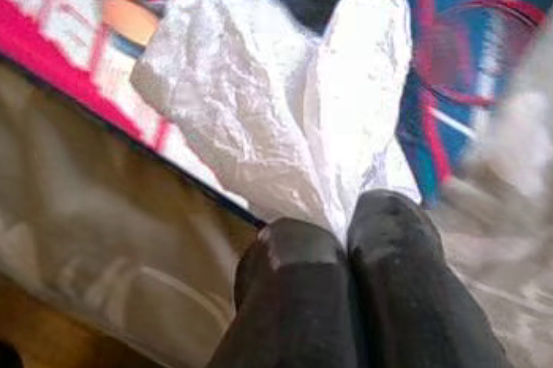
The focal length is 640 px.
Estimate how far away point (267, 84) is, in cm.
10.1
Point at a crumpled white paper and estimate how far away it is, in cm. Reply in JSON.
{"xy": [275, 87], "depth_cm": 10.1}
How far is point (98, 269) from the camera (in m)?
0.258
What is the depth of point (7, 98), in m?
0.232
